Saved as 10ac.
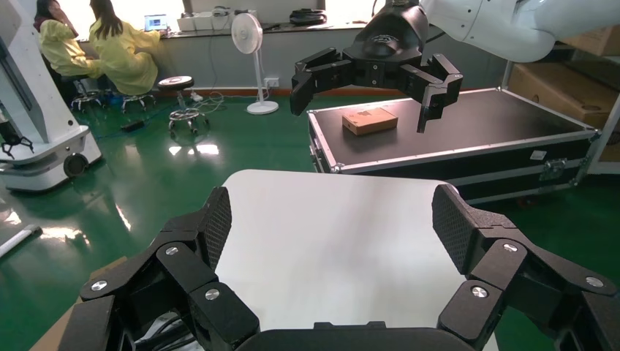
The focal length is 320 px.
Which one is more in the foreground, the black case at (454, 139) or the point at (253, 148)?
When the black case at (454, 139) and the point at (253, 148) are compared by distance to the camera, the closer is the black case at (454, 139).
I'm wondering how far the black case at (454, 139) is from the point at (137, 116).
The 3D distance between the point at (137, 116) and the black case at (454, 139) comes to 3.11 metres.
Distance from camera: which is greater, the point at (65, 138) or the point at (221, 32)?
For the point at (65, 138) versus the point at (221, 32), the deeper object is the point at (221, 32).
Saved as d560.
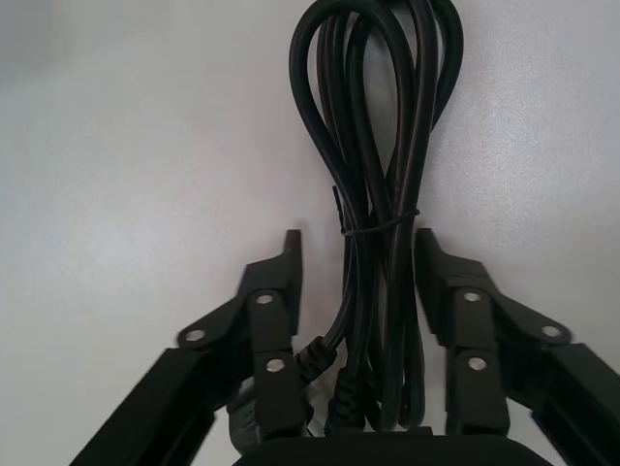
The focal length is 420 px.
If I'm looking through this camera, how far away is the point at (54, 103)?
In camera coordinates, the point at (54, 103) has a depth of 0.19 metres.
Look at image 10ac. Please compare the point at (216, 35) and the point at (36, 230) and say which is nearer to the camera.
In the depth comparison of the point at (216, 35) and the point at (36, 230), the closer one is the point at (36, 230).
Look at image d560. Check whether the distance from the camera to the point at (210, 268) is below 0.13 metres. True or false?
false
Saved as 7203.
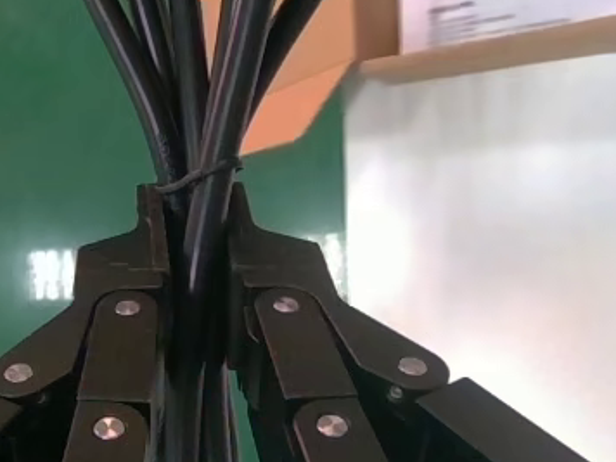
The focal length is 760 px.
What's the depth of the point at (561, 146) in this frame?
The point at (561, 146) has a depth from the camera of 0.43 metres.
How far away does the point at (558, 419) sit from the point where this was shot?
The point at (558, 419) sits 0.43 metres from the camera.
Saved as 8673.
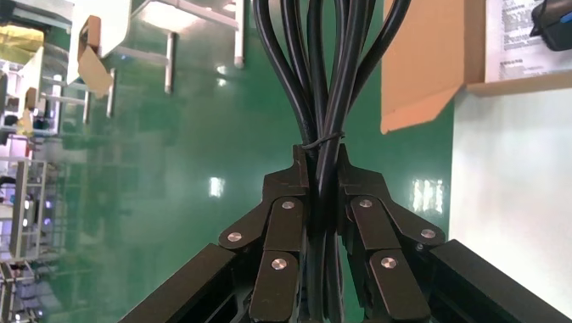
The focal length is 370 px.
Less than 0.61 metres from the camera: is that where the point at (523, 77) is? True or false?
true
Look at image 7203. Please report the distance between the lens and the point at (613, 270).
The depth of the point at (613, 270) is 0.42 metres.
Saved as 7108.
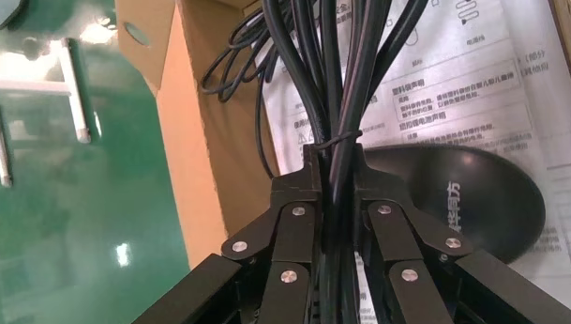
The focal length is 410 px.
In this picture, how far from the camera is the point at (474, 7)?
The distance from the camera to the point at (474, 7) is 0.18 metres.
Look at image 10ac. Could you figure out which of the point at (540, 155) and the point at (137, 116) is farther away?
As for the point at (540, 155) and the point at (137, 116), the farther away is the point at (137, 116).
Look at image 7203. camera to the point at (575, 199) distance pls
The point at (575, 199) lies at roughly 0.42 metres from the camera.
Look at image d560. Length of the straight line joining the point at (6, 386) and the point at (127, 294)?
The distance of the point at (6, 386) from the point at (127, 294) is about 0.08 metres.
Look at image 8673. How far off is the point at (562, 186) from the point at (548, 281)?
The distance from the point at (548, 281) to the point at (562, 186) is 0.10 metres.
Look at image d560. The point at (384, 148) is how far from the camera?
The range from the camera to the point at (384, 148) is 0.17 metres.
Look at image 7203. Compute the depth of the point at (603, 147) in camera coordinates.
The camera is separated from the point at (603, 147) by 0.42 metres.
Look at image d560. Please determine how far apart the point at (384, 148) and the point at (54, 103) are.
Between the point at (384, 148) and the point at (54, 103), the distance is 0.14 metres.
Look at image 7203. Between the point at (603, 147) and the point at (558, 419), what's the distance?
The 3D distance between the point at (603, 147) and the point at (558, 419) comes to 0.14 metres.
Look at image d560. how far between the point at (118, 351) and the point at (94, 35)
The 3D distance between the point at (118, 351) and the point at (94, 35) comes to 0.14 metres.
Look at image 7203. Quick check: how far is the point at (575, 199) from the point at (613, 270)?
The real-world distance between the point at (575, 199) and the point at (613, 270) is approximately 0.04 metres.
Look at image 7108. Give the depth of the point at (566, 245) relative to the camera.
The depth of the point at (566, 245) is 0.17 metres.
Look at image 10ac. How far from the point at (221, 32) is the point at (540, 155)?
As the crow flies, the point at (540, 155) to the point at (221, 32) is 3.20 metres.
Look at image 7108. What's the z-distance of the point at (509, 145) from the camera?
The point at (509, 145) sits 0.18 metres from the camera.
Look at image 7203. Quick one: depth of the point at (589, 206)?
The point at (589, 206) appears at a camera distance of 0.42 metres.
